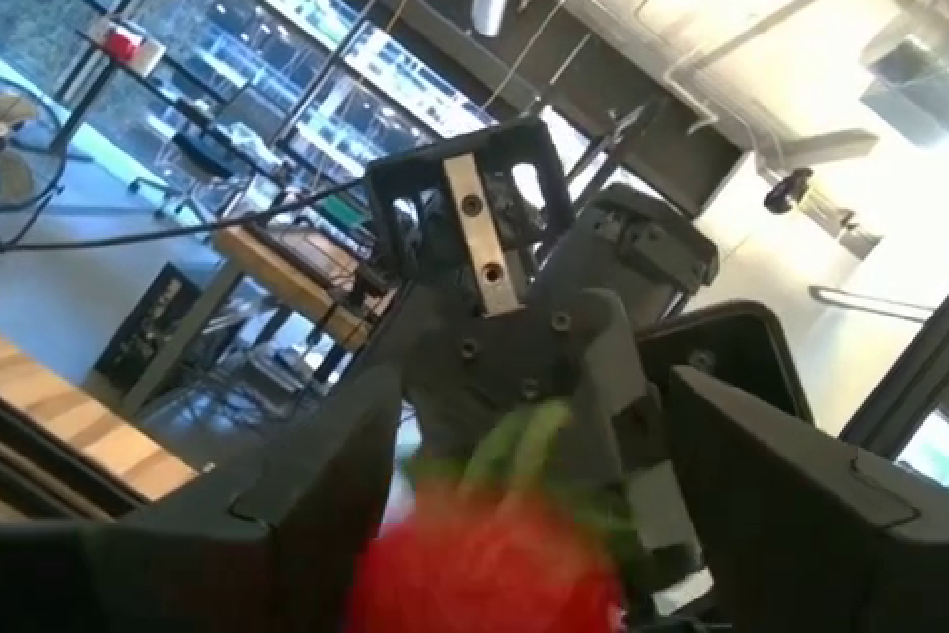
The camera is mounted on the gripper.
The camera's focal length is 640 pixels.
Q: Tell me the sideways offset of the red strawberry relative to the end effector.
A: 1.0 centimeters left
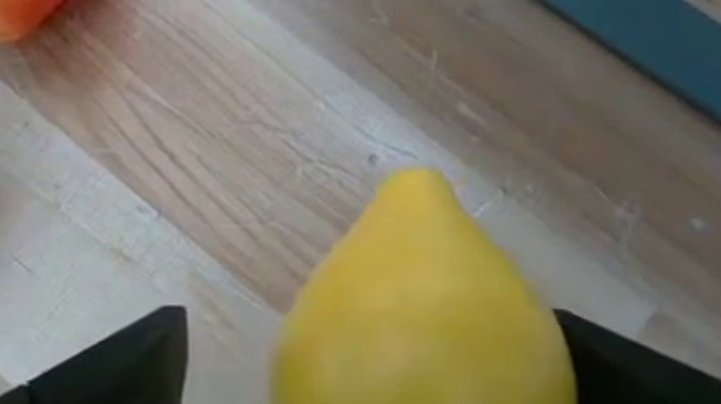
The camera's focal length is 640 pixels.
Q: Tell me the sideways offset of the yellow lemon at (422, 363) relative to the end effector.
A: 0.5 centimeters right
